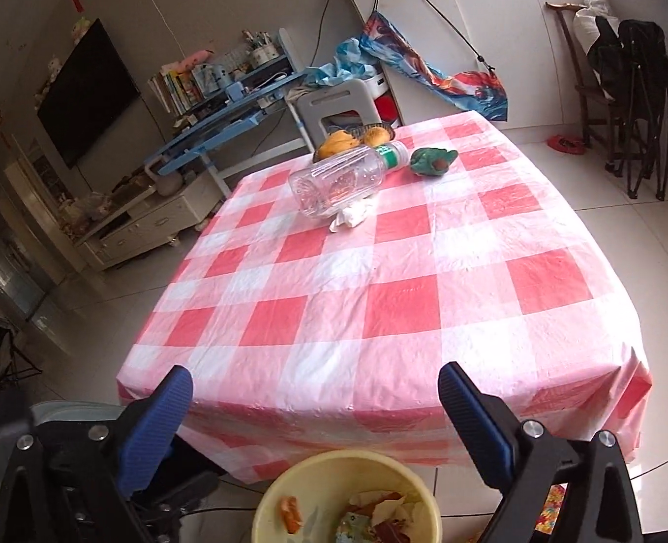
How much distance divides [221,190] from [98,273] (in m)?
1.811

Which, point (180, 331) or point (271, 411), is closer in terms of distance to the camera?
point (271, 411)

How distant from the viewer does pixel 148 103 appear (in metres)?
1.441

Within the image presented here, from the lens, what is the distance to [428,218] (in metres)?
0.284

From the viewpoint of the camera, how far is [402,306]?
0.713ft

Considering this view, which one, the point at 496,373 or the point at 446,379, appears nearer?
the point at 446,379

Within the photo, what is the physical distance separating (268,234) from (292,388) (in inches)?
9.39

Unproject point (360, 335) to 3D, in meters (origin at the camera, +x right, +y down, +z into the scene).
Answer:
(0.019, 0.045, 0.213)

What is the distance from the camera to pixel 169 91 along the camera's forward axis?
121.5 centimetres

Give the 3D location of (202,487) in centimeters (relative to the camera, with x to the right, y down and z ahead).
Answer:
(-8.1, 13.5, 14.1)

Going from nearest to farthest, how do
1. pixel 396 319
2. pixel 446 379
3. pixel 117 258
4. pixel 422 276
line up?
pixel 446 379
pixel 396 319
pixel 422 276
pixel 117 258

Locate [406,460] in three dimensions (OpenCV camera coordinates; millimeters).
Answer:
(89, 220, 301)

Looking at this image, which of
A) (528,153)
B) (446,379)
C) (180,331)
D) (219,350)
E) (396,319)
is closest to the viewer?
(446,379)

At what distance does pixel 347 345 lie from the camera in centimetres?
21.0

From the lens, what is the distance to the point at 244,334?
0.261 metres

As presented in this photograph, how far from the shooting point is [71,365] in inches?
51.95

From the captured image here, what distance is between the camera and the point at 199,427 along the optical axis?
304mm

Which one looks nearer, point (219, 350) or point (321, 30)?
point (219, 350)

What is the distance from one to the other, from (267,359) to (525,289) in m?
0.199

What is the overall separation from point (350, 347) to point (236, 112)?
3.915 ft

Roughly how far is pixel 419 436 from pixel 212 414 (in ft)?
0.582

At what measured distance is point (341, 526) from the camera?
14.25 inches

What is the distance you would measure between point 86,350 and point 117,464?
1988 mm
